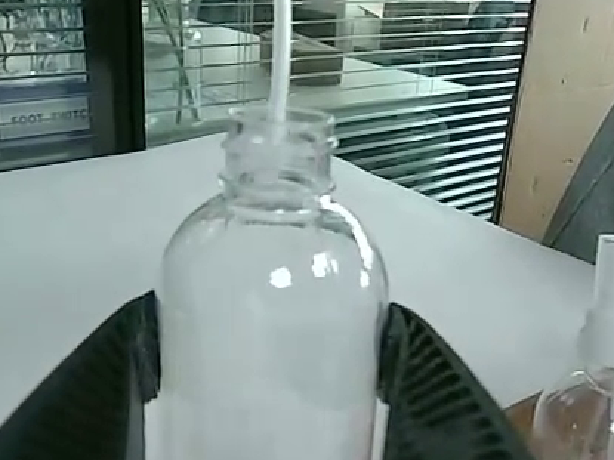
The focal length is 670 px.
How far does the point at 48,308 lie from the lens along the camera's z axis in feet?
1.348

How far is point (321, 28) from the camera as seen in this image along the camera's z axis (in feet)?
3.362

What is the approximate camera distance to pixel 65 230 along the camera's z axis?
0.508 metres

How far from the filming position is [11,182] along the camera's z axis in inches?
22.91

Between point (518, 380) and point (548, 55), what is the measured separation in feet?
3.392

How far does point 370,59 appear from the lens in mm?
1111

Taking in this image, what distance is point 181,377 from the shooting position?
129 mm

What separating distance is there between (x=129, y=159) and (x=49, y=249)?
0.202m

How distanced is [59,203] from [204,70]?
37.4 centimetres

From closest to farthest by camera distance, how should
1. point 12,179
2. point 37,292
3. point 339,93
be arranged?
point 37,292 < point 12,179 < point 339,93

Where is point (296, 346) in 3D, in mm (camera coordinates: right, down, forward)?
(-2, 22, 124)

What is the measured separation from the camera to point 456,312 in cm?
45.4

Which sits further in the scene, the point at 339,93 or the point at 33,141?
the point at 339,93

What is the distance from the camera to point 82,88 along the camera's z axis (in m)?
0.755

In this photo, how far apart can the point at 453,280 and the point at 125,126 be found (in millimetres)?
447

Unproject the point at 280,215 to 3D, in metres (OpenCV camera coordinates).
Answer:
(-0.005, -0.003, 0.123)

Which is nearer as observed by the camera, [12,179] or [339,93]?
[12,179]

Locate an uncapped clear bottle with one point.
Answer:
(271, 364)
